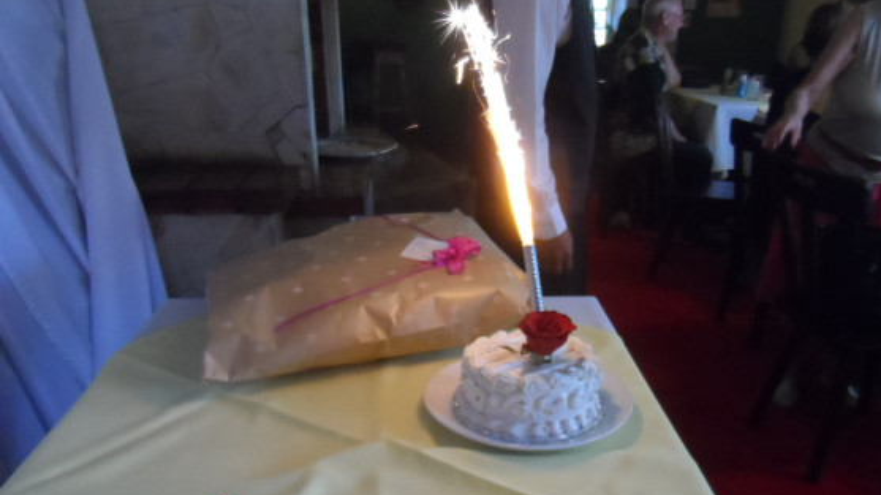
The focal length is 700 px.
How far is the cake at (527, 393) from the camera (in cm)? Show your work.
Edge pixels: (452, 400), (601, 399)
Physical span ~ 20.2 cm
Span in the image = sqrt((601 - 452)**2 + (400 - 399)**2) = 149 px
Depth = focal length * physical span / span in the image = 700 * 20.2 / 149 = 94.9 cm
